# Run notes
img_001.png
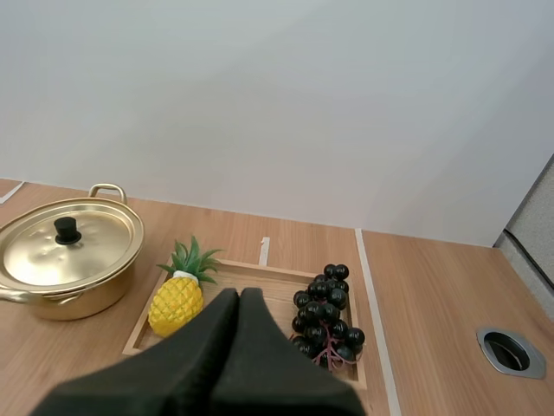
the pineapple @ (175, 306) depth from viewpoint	36.0 cm
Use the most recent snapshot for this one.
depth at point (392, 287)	51.2 cm
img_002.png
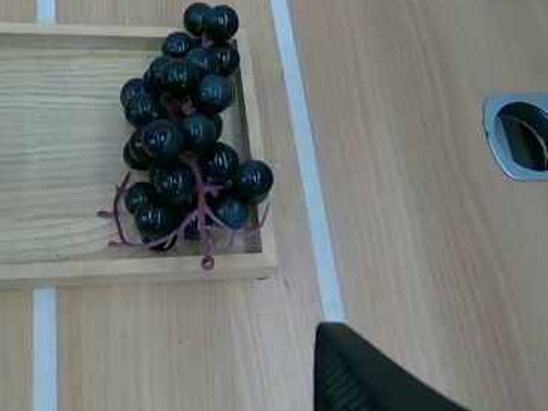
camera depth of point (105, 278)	31.2 cm
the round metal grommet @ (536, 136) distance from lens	44.0 cm
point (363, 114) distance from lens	40.7 cm
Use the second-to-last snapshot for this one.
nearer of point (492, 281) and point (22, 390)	Point (22, 390)
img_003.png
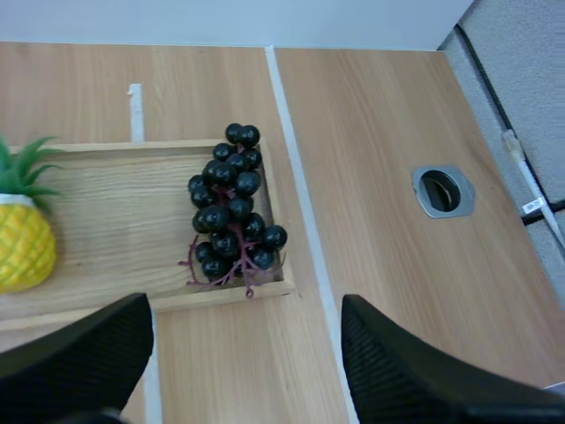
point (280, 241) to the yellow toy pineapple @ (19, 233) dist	19.0 cm
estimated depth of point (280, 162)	38.1 cm
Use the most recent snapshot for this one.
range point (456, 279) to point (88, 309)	35.8 cm
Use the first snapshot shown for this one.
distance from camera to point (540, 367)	42.9 cm
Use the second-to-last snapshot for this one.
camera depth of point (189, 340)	32.6 cm
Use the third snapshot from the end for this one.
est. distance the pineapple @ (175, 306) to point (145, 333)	6.6 cm
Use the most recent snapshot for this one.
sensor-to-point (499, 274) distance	38.6 cm
